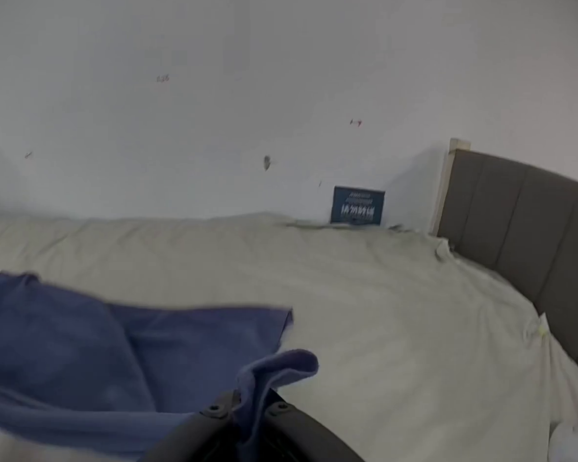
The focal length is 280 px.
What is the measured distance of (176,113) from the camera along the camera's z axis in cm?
80.6

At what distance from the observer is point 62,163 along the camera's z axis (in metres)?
0.817

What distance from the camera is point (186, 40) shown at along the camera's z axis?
0.725m

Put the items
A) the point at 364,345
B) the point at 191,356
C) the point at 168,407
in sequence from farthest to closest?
the point at 364,345 > the point at 191,356 > the point at 168,407

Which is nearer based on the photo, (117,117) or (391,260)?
(391,260)

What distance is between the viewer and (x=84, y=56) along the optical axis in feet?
2.267

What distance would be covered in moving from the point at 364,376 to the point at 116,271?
0.484m

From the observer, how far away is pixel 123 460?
153 millimetres

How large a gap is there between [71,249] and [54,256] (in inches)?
2.03

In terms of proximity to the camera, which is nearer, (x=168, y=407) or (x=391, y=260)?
(x=168, y=407)

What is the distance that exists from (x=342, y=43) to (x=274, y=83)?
258 mm

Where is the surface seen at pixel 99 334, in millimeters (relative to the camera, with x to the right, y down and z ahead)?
(-248, 131, 291)

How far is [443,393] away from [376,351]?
0.107 metres

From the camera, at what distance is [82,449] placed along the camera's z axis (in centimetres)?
14.8

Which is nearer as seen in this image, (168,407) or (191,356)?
(168,407)

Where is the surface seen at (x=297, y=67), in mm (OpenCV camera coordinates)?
(40, -508, 783)

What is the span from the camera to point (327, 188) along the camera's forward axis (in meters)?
0.915

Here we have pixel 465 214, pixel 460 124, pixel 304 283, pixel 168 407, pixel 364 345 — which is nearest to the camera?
pixel 168 407

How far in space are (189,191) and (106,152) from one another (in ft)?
1.138

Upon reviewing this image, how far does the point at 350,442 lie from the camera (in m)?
0.213

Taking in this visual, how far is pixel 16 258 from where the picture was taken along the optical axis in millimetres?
479

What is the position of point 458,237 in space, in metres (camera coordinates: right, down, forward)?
(0.485, 0.003, 0.714)

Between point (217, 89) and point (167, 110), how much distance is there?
0.177 meters
